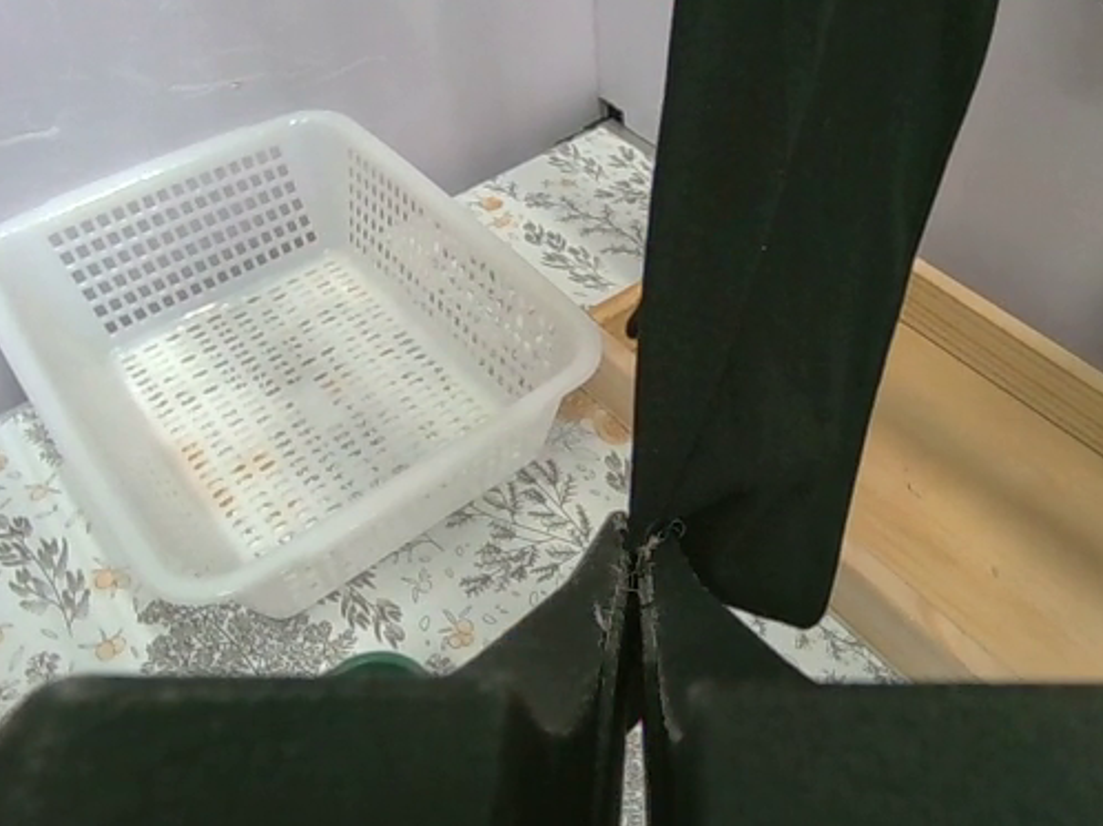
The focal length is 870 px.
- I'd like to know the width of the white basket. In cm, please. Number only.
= 26.7
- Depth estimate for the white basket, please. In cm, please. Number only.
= 61.8
